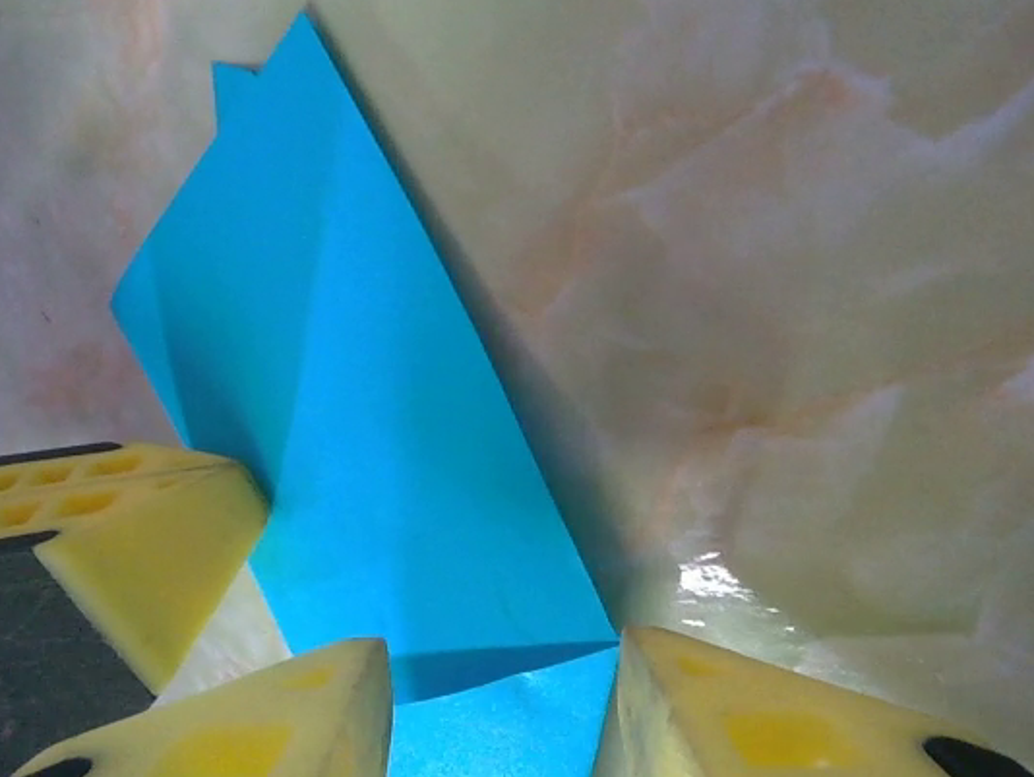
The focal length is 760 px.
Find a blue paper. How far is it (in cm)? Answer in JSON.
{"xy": [293, 316], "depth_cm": 13.6}
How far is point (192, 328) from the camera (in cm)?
16.0
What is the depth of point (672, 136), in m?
0.086
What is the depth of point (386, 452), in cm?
13.1
